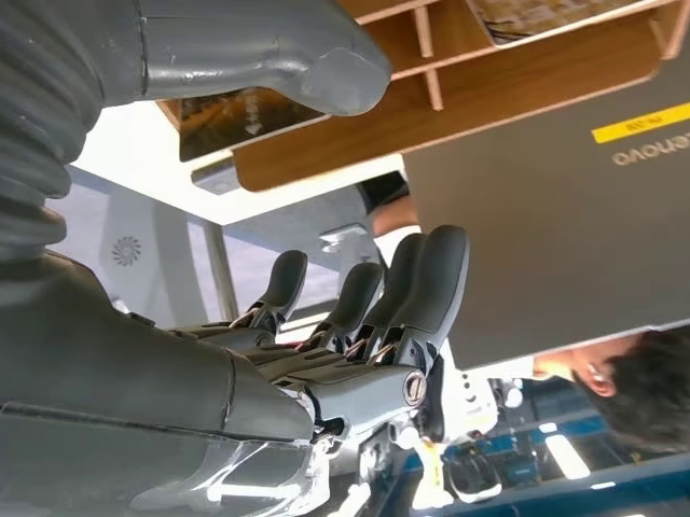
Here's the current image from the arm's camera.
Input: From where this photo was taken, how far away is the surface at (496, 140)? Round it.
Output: That's 35 cm.
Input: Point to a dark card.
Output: (239, 113)
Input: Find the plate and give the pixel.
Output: This image doesn't seem to have a plate in it.
